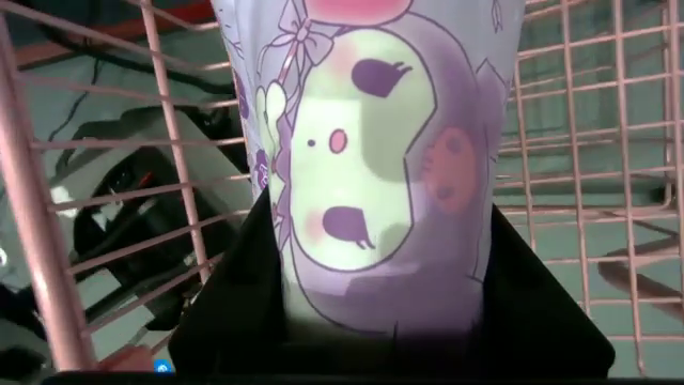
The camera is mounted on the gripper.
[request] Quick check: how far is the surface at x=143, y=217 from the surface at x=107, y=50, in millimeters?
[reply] It comes to 479 mm.
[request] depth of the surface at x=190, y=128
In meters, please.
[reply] The surface at x=190, y=128 sits about 0.655 m away.
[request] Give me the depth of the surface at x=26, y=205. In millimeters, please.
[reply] I'd say 104 mm.
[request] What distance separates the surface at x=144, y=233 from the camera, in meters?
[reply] Roughly 0.746 m.
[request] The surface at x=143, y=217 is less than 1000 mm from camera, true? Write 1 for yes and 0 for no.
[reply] 1
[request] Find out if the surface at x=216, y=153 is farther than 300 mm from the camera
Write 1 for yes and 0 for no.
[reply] 1
